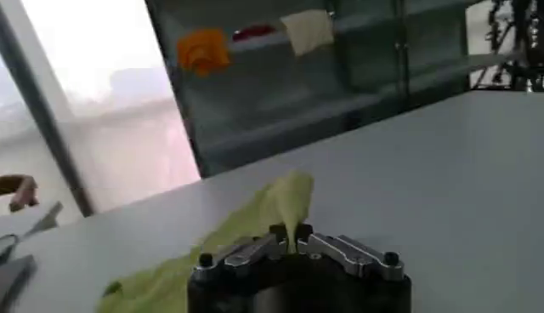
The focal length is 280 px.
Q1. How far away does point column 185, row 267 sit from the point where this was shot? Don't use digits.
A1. thirty-three centimetres

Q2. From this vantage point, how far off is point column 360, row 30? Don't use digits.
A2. one hundred fifty centimetres

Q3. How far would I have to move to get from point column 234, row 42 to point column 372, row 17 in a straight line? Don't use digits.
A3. sixty-three centimetres

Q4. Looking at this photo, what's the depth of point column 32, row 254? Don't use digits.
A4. forty-seven centimetres

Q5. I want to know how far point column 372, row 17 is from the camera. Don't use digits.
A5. one hundred twenty-three centimetres

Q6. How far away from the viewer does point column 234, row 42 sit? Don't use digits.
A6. one hundred ten centimetres

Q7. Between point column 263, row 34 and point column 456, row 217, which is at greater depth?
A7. point column 263, row 34

